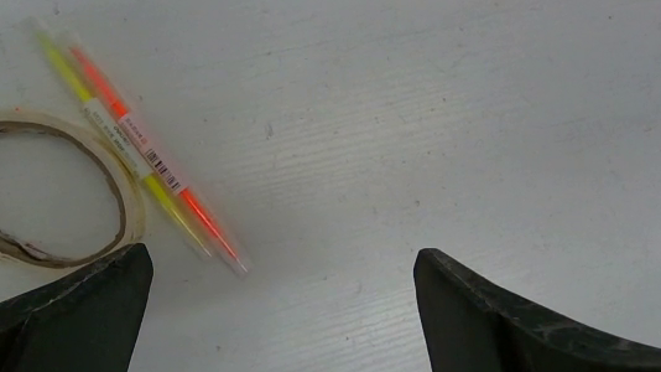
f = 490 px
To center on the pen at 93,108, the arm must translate left.
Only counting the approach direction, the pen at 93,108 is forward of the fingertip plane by 11.3 cm.
